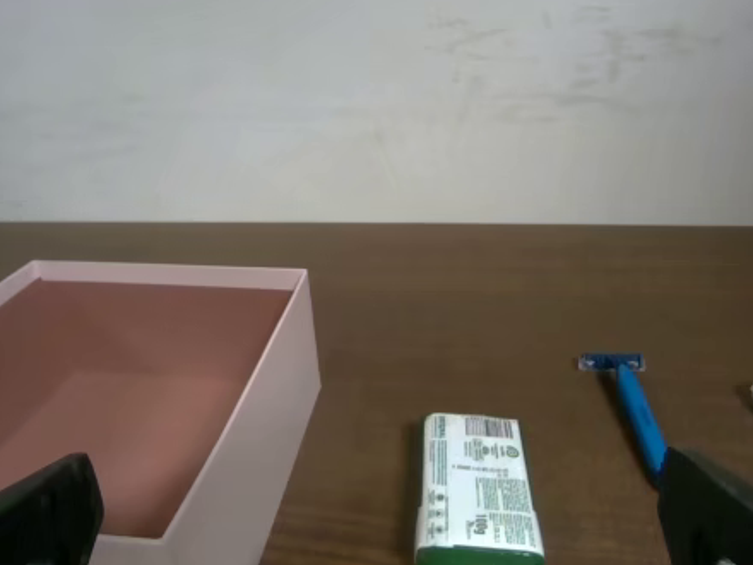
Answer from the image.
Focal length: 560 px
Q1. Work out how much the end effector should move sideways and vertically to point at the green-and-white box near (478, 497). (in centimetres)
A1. 5.3 right; 13.2 down

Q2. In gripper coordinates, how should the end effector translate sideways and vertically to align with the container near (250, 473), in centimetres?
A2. 5.3 left; 11.4 down

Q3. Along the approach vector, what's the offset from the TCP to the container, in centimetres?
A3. 12.2

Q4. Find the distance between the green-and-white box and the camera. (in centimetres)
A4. 26.4

